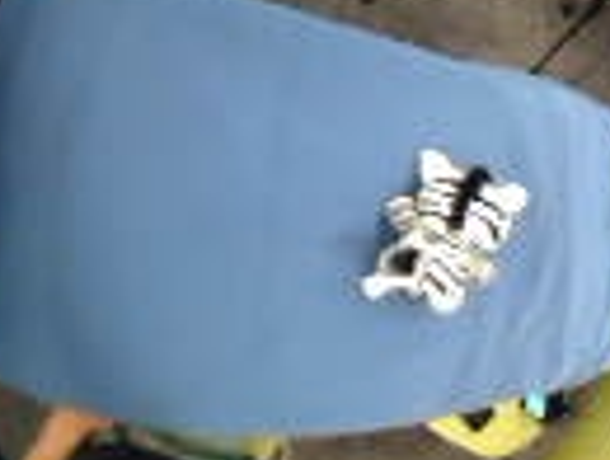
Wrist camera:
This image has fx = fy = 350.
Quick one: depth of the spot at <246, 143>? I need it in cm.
35.8 cm
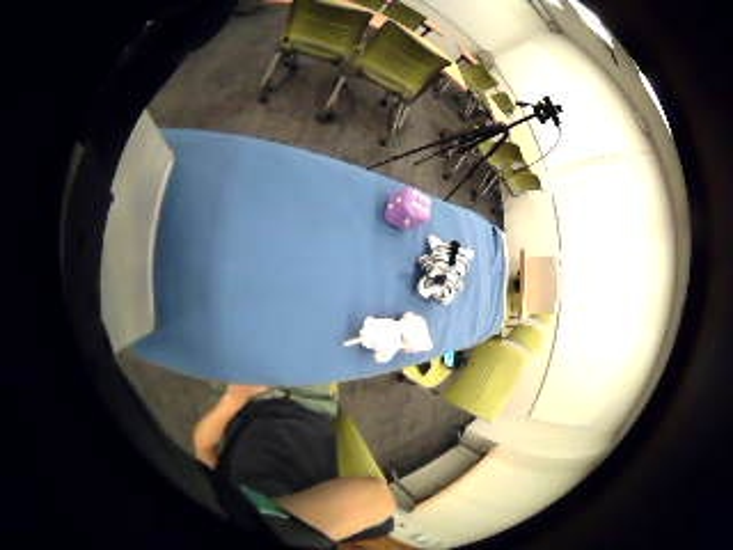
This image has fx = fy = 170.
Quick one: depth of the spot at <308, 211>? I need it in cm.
29.9 cm
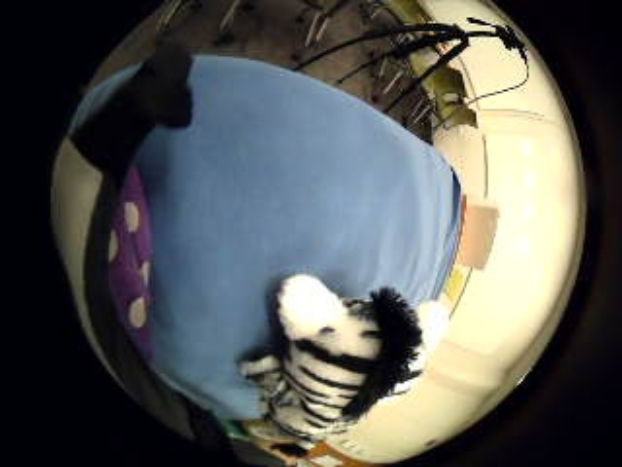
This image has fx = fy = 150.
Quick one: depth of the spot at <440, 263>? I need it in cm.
23.0 cm
